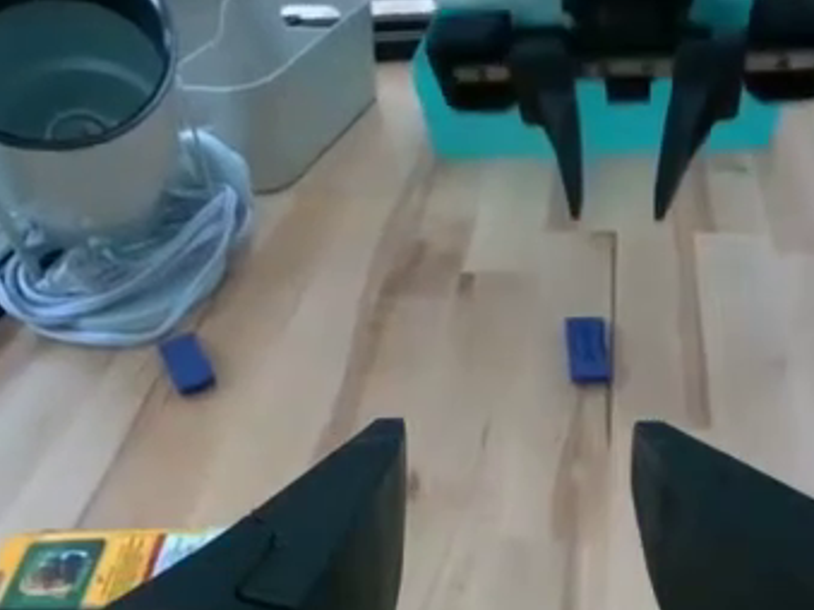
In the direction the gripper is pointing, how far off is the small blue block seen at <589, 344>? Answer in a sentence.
Measured along the approach axis, the fingertips are short of the small blue block seen at <589, 344> by 262 millimeters.

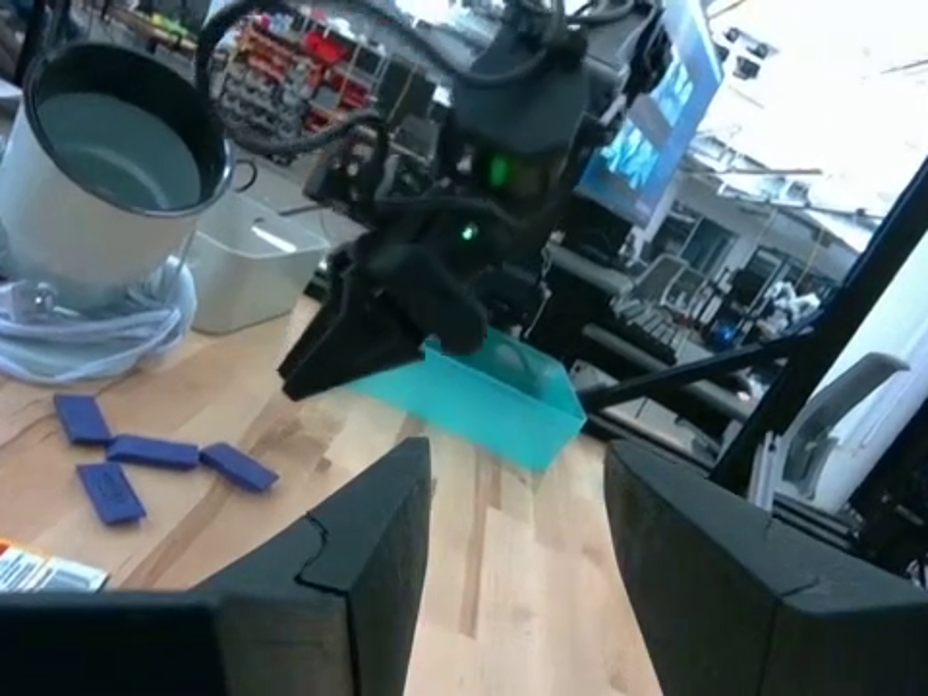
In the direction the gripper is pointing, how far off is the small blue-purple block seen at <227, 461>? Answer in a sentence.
Measured along the approach axis, the fingertips are short of the small blue-purple block seen at <227, 461> by 217 millimeters.

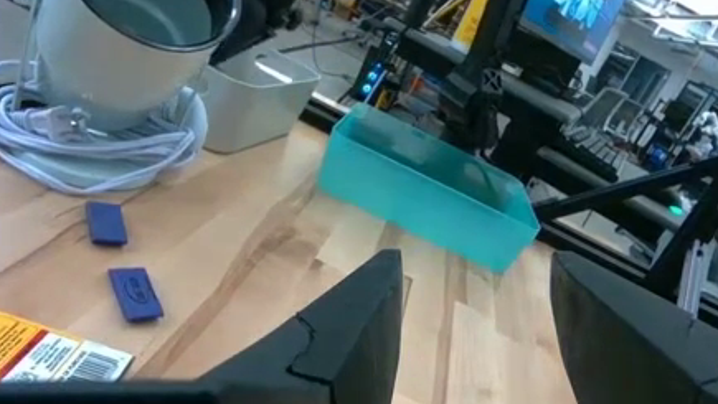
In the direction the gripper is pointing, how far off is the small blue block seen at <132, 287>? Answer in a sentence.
Measured along the approach axis, the fingertips are short of the small blue block seen at <132, 287> by 161 millimeters.

